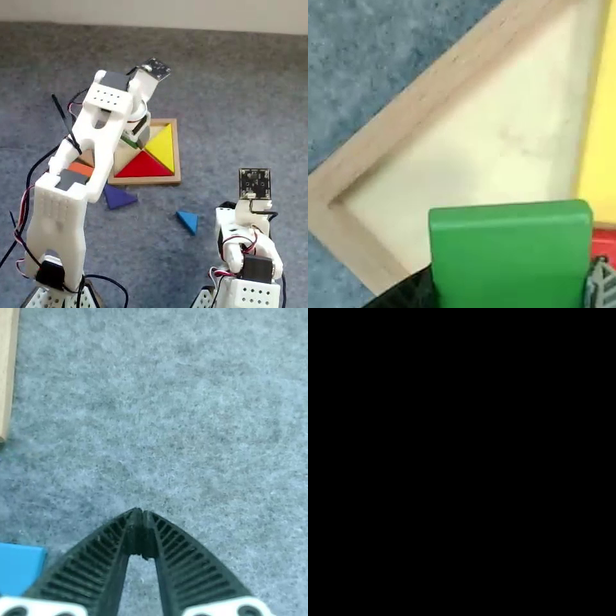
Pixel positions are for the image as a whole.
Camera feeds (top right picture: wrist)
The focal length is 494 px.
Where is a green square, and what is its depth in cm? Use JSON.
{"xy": [511, 248], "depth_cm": 11.6}
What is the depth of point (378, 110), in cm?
14.2
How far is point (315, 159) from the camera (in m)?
0.148
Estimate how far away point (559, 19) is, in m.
0.129
